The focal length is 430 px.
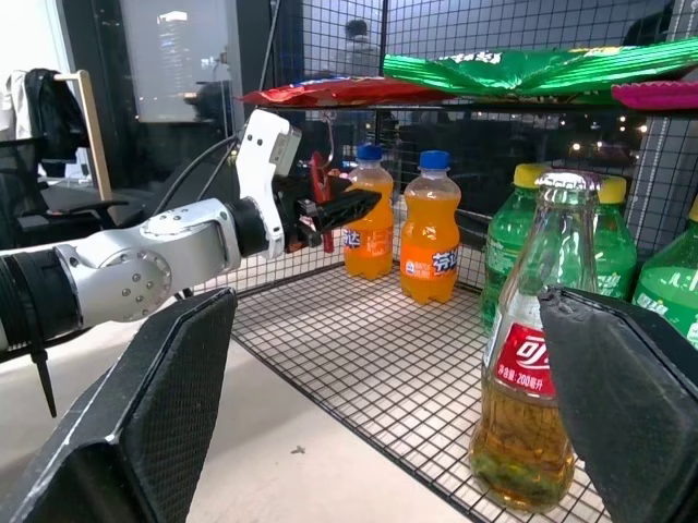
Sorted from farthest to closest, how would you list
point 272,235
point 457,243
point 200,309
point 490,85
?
point 457,243
point 272,235
point 490,85
point 200,309

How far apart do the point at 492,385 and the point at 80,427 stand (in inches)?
8.11

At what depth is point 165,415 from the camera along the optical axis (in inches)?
2.54

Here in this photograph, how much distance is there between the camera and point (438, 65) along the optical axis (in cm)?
22.9

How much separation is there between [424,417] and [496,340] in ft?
0.339

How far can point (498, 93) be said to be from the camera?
0.718ft

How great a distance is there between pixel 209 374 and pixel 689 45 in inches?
8.74

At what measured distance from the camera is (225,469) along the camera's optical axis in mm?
254

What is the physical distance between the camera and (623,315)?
0.075 meters

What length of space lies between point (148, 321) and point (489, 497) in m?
0.229

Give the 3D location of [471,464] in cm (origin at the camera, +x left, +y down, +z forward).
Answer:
(-7.5, 12.0, 24.6)

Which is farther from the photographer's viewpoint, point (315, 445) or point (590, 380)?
point (315, 445)

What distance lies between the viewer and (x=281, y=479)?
0.812 feet

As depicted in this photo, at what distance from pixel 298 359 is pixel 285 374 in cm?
2.3

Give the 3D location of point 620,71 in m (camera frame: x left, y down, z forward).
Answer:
(-0.124, -0.084, 0.189)

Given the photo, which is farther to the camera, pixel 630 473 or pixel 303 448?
pixel 303 448

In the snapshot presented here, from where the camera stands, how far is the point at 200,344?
0.078 meters

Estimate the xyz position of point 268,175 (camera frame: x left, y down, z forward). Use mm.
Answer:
(58, -64, 333)

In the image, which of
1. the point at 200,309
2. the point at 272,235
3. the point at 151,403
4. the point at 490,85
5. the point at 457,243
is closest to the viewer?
the point at 151,403

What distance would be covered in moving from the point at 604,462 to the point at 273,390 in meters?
0.273

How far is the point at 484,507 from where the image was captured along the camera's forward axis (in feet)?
0.759

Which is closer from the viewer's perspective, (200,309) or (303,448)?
(200,309)

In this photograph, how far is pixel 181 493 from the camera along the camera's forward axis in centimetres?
6.8
